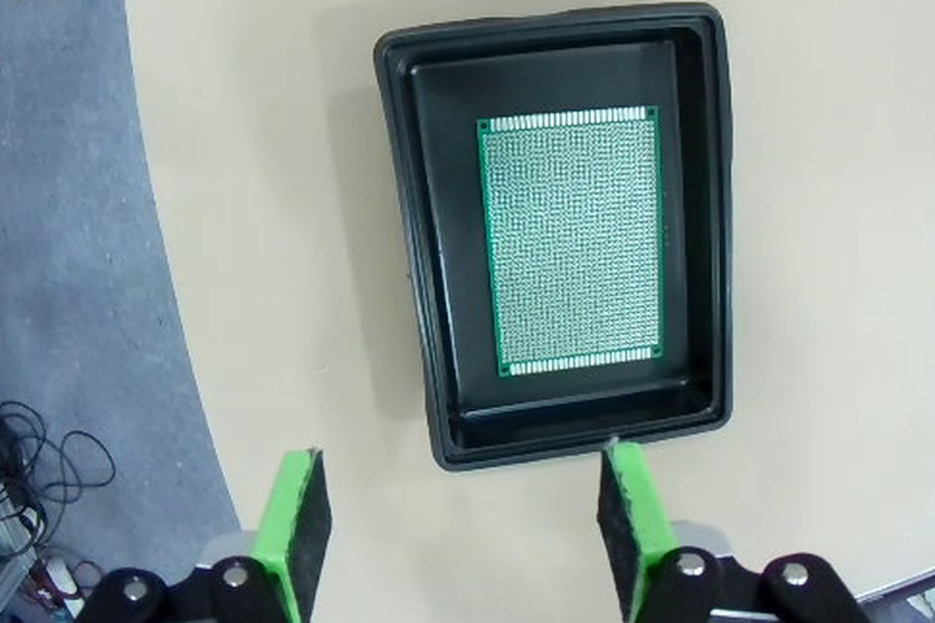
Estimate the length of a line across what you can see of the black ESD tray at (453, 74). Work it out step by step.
Physical span ~ 13.3 cm
Edges: (408, 252), (728, 207)
Span in the image = sqrt((728 - 408)**2 + (252 - 207)**2) = 323 px
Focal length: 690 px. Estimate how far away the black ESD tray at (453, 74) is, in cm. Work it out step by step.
Depth = focal length * physical span / span in the image = 690 * 13.3 / 323 = 28.4 cm
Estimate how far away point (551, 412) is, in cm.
31.9
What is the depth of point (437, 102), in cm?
28.2
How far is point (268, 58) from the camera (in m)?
0.28
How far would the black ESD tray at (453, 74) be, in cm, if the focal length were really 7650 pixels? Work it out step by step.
Depth = focal length * physical span / span in the image = 7650 * 13.3 / 323 = 315.0 cm
